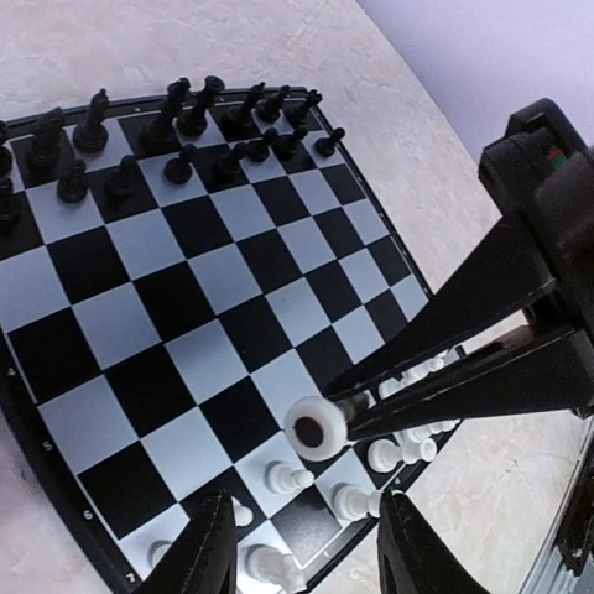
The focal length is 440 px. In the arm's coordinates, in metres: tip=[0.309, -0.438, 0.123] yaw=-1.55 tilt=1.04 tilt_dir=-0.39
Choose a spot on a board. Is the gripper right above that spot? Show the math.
Board: at (152, 328)
Where the gripper would land: (178, 505)
Offset right in the image ≈ -0.017 m
Offset up in the image ≈ 0.077 m
Image right, in the arm's axes = (cos(yaw), sin(yaw)) = (cos(-1.55), sin(-1.55)) = (0.021, -1.000)
Image up, in the arm's axes = (-sin(yaw), cos(yaw)) = (1.000, 0.021)
Move = offset right · image right + offset up · image up = -0.017 · (0.021, -1.000) + 0.077 · (1.000, 0.021) = (0.077, 0.019) m
Target = tip + move = (0.309, -0.438) + (0.077, 0.019) = (0.386, -0.419) m
Length of the move = √(0.077² + 0.019²) = 0.079 m
Lined up (within 0.02 m)? 0.079 ≥ 0.02, so no
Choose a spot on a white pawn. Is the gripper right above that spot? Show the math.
White pawn: at (284, 482)
Where the gripper would land: (178, 505)
Offset right in the image ≈ 0.047 m
Offset up in the image ≈ 0.012 m
Image right, in the arm's axes = (cos(yaw), sin(yaw)) = (cos(-1.55), sin(-1.55)) = (0.021, -1.000)
Image up, in the arm's axes = (-sin(yaw), cos(yaw)) = (1.000, 0.021)
Move = offset right · image right + offset up · image up = 0.047 · (0.021, -1.000) + 0.012 · (1.000, 0.021) = (0.013, -0.047) m
Target = tip + move = (0.309, -0.438) + (0.013, -0.047) = (0.322, -0.485) m
Length of the move = √(0.013² + (-0.047)²) = 0.049 m
Lined up (within 0.02 m)? 0.049 ≥ 0.02, so no
